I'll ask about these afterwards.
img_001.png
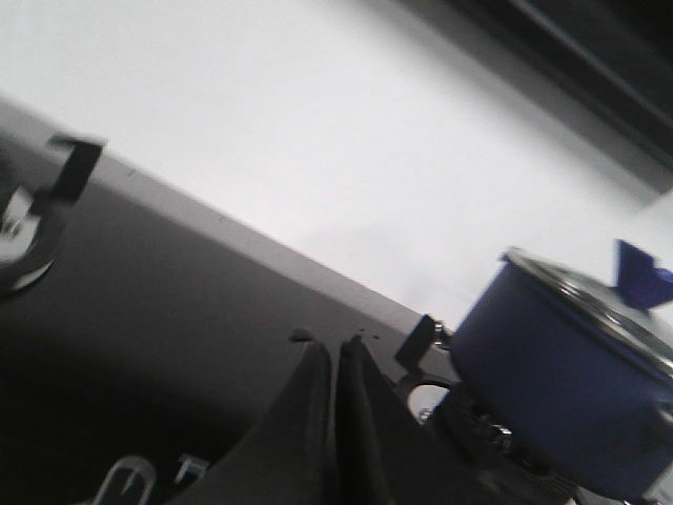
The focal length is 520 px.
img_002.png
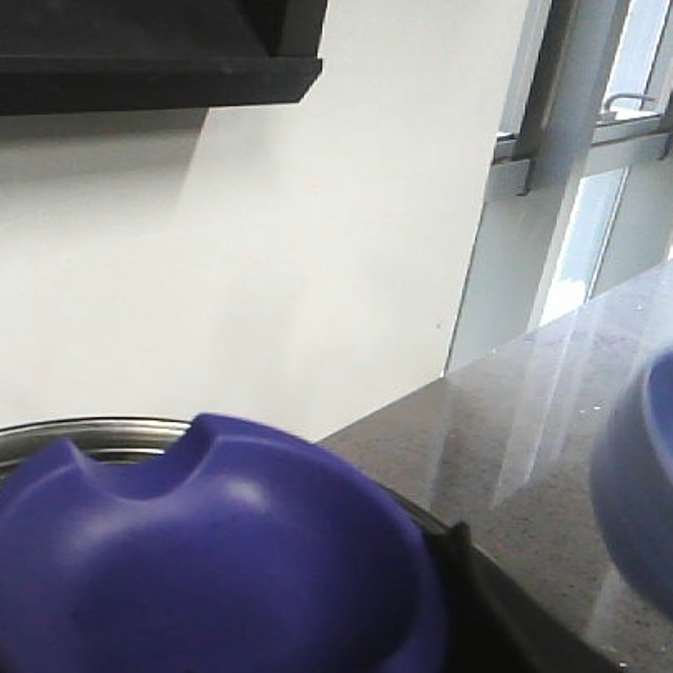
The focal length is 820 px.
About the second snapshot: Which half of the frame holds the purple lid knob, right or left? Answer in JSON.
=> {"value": "left"}
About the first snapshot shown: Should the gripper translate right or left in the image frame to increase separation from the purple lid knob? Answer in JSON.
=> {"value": "left"}
